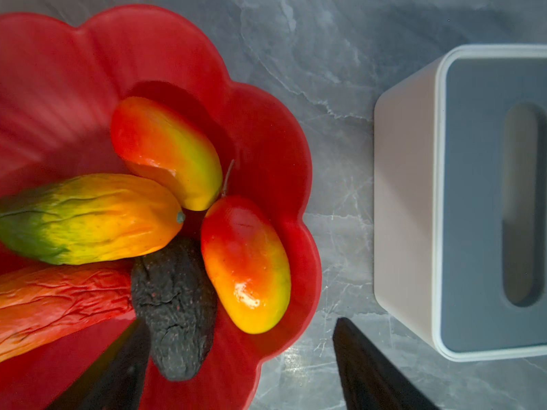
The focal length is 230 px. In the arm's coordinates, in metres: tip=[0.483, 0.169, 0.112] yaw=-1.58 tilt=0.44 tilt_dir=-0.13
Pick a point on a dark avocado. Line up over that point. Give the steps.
Dark avocado: at (177, 301)
Where the gripper would land: (239, 292)
Offset right in the image ≈ -0.036 m
Offset up in the image ≈ -0.008 m
Image right, in the arm's axes = (cos(yaw), sin(yaw)) = (cos(-1.58), sin(-1.58)) = (-0.009, -1.000)
Image up, in the arm's axes = (-sin(yaw), cos(yaw)) = (1.000, -0.009)
Move = offset right · image right + offset up · image up = -0.036 · (-0.009, -1.000) + (-0.008) · (1.000, -0.009) = (-0.008, 0.036) m
Target = tip + move = (0.483, 0.169) + (-0.008, 0.036) = (0.475, 0.205) m
Distance to move = √((-0.008)² + 0.036²) = 0.037 m
Lined up to begin with (within 0.02 m)? 0.037 ≥ 0.02, so no
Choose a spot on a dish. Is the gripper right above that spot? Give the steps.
Dish: at (173, 43)
Where the gripper would land: (239, 292)
Offset right in the image ≈ -0.036 m
Offset up in the image ≈ 0.134 m
Image right, in the arm's axes = (cos(yaw), sin(yaw)) = (cos(-1.58), sin(-1.58)) = (-0.009, -1.000)
Image up, in the arm's axes = (-sin(yaw), cos(yaw)) = (1.000, -0.009)
Move = offset right · image right + offset up · image up = -0.036 · (-0.009, -1.000) + 0.134 · (1.000, -0.009) = (0.134, 0.035) m
Target = tip + move = (0.483, 0.169) + (0.134, 0.035) = (0.617, 0.204) m
Distance to move = √(0.134² + 0.035²) = 0.138 m
Lined up (within 0.02 m)? 0.138 ≥ 0.02, so no
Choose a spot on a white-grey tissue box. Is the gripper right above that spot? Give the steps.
White-grey tissue box: at (493, 198)
Where the gripper would land: (239, 292)
Offset right in the image ≈ 0.157 m
Offset up in the image ≈ 0.048 m
Image right, in the arm's axes = (cos(yaw), sin(yaw)) = (cos(-1.58), sin(-1.58)) = (-0.009, -1.000)
Image up, in the arm's axes = (-sin(yaw), cos(yaw)) = (1.000, -0.009)
Move = offset right · image right + offset up · image up = 0.157 · (-0.009, -1.000) + 0.048 · (1.000, -0.009) = (0.047, -0.157) m
Target = tip + move = (0.483, 0.169) + (0.047, -0.157) = (0.530, 0.012) m
Distance to move = √(0.047² + (-0.157)²) = 0.164 m
Lined up (within 0.02 m)? 0.164 ≥ 0.02, so no
